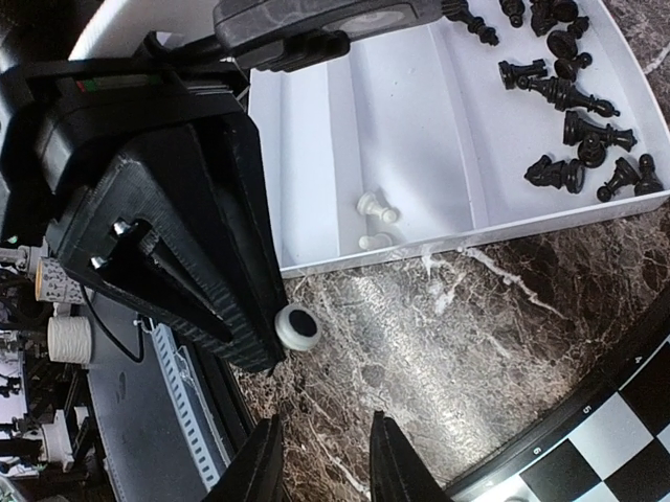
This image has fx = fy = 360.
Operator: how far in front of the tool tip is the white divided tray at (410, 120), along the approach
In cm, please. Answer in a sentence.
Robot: To be level with the white divided tray at (410, 120), the gripper must still advance 17.4 centimetres.
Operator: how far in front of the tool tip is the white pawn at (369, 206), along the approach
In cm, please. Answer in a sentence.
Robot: To be level with the white pawn at (369, 206), the gripper must still advance 15.3 centimetres.
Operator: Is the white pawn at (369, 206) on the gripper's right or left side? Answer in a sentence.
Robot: Relative to the gripper, the white pawn at (369, 206) is on the right.
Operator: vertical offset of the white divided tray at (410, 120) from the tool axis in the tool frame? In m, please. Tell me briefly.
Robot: Shift 0.070 metres up.
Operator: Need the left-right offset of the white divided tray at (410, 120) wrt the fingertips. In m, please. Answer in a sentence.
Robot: I need to move sideways to line up with the white divided tray at (410, 120), and the move is 0.055 metres to the right.
